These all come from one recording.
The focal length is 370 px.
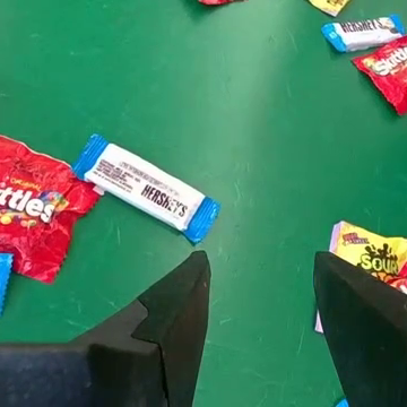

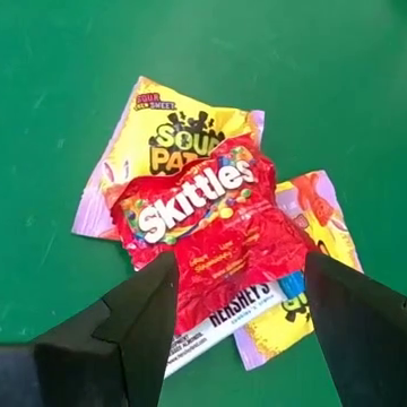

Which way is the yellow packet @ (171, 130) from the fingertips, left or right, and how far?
About 30 millimeters left, I think.
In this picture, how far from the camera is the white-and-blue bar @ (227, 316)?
I'd estimate 163 millimeters.
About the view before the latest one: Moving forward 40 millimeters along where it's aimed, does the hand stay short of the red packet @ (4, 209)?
yes
